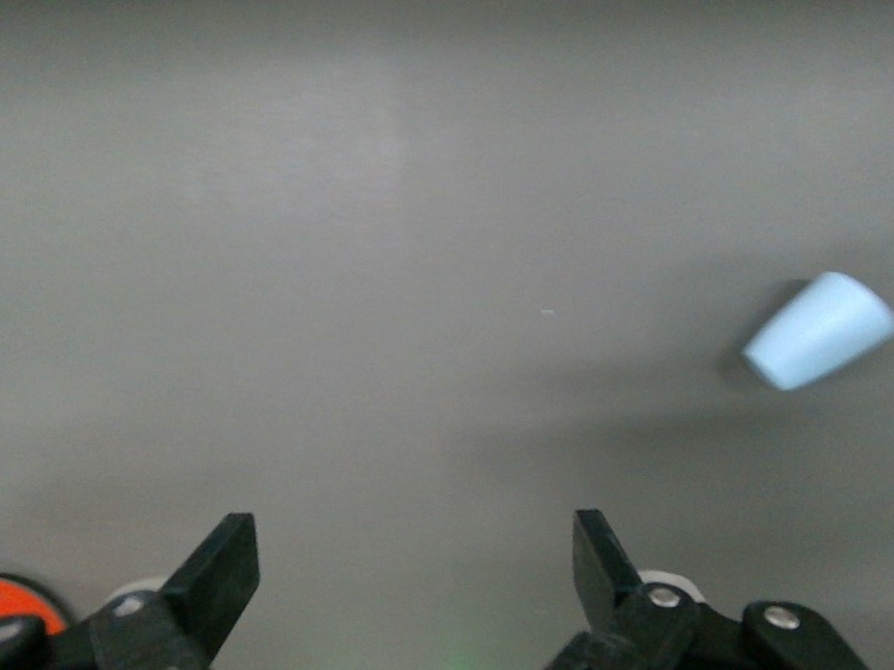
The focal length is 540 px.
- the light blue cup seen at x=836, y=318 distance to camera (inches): 19.2
